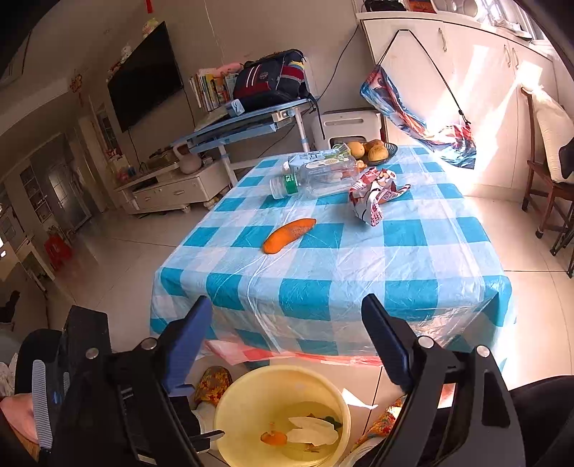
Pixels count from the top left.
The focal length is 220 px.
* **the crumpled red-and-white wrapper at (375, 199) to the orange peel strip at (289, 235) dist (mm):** 123
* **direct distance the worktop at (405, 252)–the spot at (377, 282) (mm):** 58
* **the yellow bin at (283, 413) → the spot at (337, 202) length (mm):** 505
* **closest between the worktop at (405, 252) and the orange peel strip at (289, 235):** worktop
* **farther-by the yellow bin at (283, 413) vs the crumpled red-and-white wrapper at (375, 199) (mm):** 167
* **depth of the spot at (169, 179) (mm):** 1567
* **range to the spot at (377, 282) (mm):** 205
